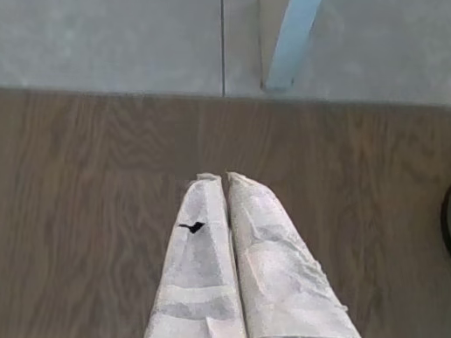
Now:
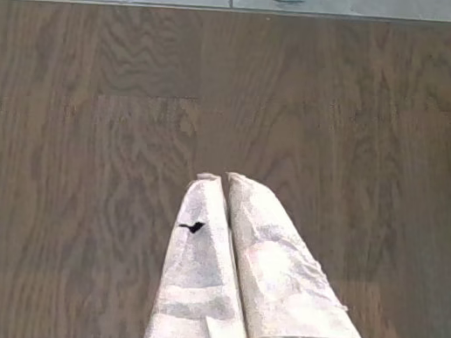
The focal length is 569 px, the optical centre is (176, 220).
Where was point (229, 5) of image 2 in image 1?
[222, 94]
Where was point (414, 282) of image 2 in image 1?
[403, 337]
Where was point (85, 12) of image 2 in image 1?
[94, 101]
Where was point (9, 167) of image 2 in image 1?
[24, 235]
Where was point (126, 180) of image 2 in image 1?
[131, 246]
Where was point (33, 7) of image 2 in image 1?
[49, 97]
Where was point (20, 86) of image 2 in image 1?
[36, 164]
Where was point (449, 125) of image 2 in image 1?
[425, 193]
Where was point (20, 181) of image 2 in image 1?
[34, 247]
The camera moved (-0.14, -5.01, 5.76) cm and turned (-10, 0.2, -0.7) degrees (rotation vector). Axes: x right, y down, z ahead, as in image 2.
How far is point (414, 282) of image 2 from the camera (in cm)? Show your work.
In image 1: (403, 337)
Lens distortion: small
Without the rotation = (403, 337) rotated by (10, -0.2, 0.7) degrees = (395, 239)
Parallax in y = 239 - 282 = -43 px
Pixels from centre = 239 - 220 = 19 px
Depth = (focal length * move down - pixels from centre * move ahead) / parallax = (569 * (-5.01) - 19 * 5.76) / (-43) = (-2850.69 - 109.44) / (-43) = -2960.13 / (-43) = 68.8 cm
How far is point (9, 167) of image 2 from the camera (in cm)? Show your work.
In image 1: (24, 235)
Lens distortion: small
Without the rotation = (24, 235) rotated by (10, -0.2, 0.7) degrees = (21, 133)
Parallax in y = 133 - 167 = -34 px
Pixels from centre = 133 - 220 = -87 px
Depth = (focal length * move down - pixels from centre * move ahead) / parallax = (569 * (-5.01) - (-87) * 5.76) / (-34) = (-2850.69 - (-501.12)) / (-34) = -2349.57 / (-34) = 69.1 cm
